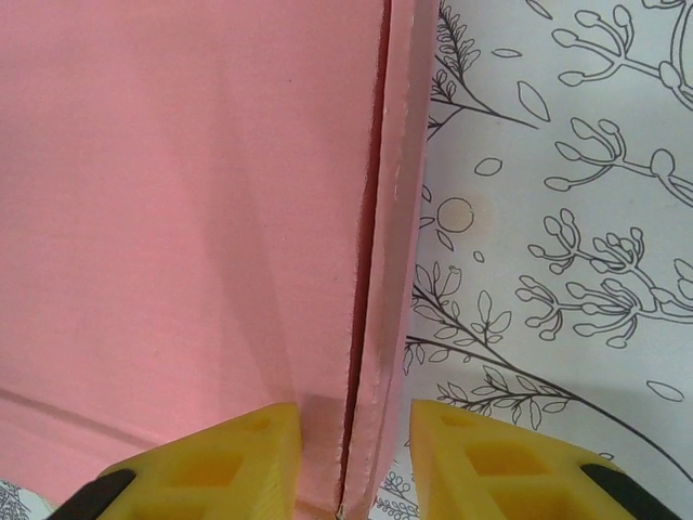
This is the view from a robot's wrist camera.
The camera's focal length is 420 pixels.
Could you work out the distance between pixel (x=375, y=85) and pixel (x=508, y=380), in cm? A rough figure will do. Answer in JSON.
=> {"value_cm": 8}
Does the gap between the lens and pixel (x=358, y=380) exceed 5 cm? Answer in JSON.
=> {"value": true}
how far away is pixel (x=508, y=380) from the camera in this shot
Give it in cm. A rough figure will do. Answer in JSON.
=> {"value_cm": 10}
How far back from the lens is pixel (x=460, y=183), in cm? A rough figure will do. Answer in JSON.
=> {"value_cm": 10}
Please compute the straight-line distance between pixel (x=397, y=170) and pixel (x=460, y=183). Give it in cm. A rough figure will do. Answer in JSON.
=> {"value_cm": 3}
